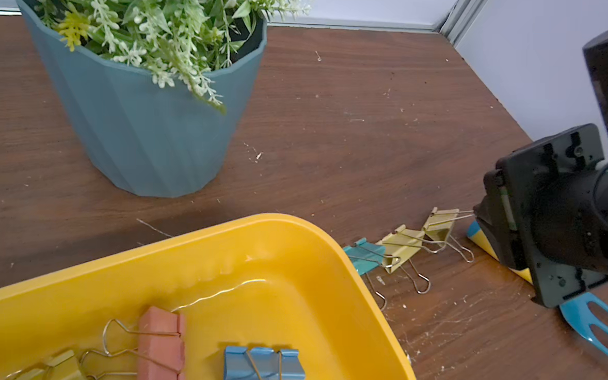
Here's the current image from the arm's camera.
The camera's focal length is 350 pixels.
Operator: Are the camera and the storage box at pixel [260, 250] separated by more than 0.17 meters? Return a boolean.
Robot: true
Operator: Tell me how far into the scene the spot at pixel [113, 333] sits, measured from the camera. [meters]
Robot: 0.211
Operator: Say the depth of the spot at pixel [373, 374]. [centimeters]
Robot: 21.2
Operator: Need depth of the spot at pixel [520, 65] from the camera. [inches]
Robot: 22.4
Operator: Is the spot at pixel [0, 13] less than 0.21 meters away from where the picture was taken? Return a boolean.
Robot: false
